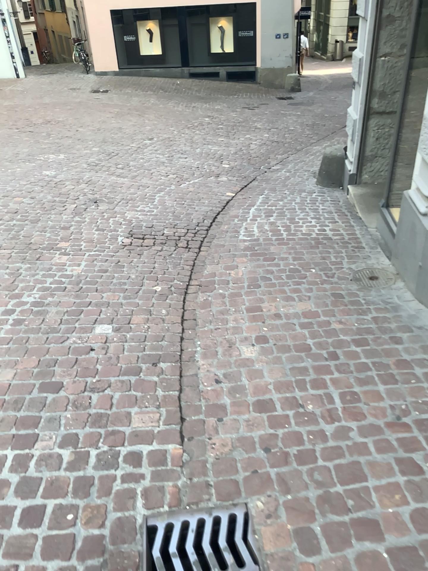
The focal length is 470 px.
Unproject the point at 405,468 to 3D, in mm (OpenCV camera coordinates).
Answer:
(715, 701, 1755)

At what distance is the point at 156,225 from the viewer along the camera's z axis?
14.0 feet

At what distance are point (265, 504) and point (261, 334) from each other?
105 centimetres

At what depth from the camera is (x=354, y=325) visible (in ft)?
8.59

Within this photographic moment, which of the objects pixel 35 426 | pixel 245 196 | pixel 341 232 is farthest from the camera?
pixel 245 196

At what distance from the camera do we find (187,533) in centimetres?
161

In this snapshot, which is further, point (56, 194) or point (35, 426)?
point (56, 194)

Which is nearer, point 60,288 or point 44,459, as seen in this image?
point 44,459

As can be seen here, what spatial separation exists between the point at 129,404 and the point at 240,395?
1.68ft

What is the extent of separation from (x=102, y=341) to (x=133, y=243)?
1422 mm

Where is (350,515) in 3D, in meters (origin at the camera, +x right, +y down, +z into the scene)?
(0.47, 0.81, 1.62)

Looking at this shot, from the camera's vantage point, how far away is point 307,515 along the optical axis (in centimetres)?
163

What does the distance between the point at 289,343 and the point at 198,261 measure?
49.7 inches

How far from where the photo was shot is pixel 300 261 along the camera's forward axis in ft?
11.3

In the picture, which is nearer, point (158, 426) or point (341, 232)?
point (158, 426)

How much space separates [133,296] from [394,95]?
2461mm

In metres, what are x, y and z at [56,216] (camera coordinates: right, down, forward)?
(-1.47, -0.59, 4.41)

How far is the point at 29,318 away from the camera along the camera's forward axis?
281 cm

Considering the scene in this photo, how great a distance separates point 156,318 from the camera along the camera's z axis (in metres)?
2.82

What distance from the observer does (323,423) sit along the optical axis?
1984mm

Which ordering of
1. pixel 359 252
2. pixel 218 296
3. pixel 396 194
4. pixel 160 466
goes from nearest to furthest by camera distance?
pixel 160 466 → pixel 218 296 → pixel 396 194 → pixel 359 252

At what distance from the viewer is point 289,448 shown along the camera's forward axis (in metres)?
1.89

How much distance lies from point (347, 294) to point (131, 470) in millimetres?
1731
